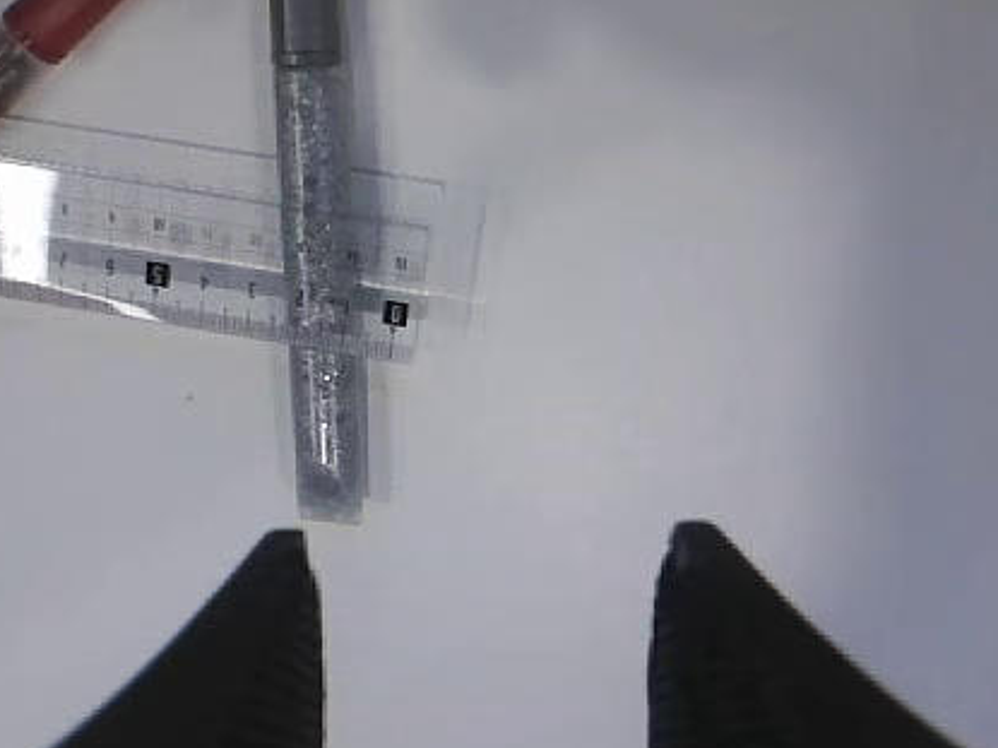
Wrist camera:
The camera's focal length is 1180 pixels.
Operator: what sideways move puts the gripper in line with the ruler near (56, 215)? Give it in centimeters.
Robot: 8.4 to the left
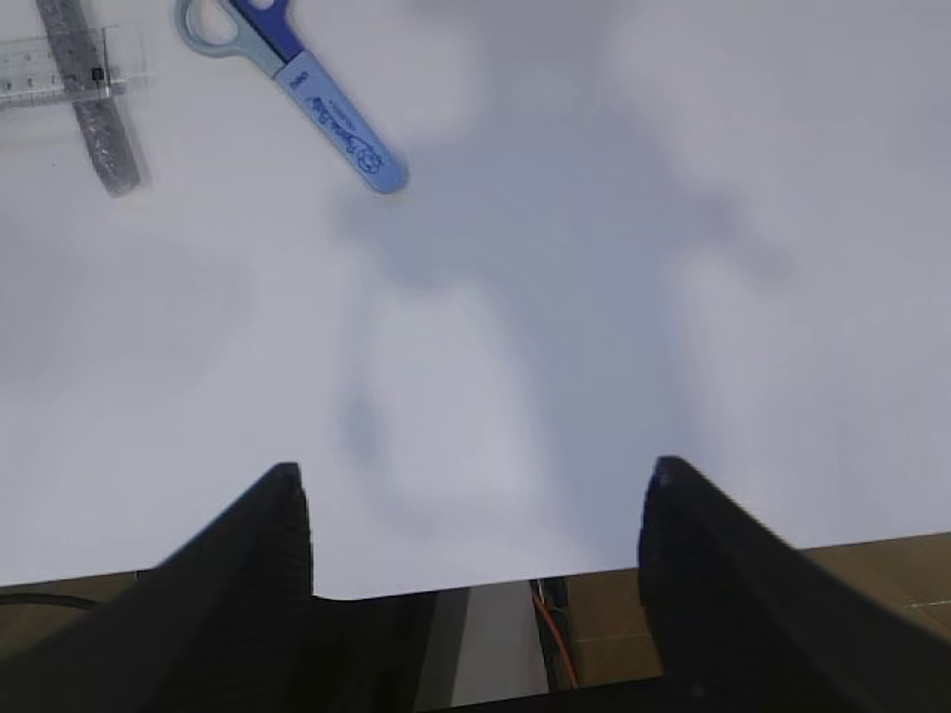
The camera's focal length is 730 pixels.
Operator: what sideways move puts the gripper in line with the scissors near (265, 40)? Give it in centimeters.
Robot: 8.3 to the left
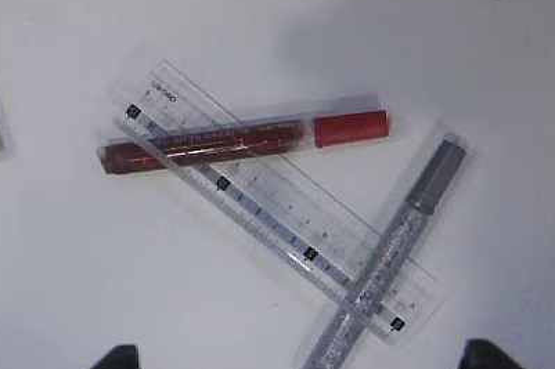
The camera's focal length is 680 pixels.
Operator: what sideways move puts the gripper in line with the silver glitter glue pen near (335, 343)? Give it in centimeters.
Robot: 2.0 to the right
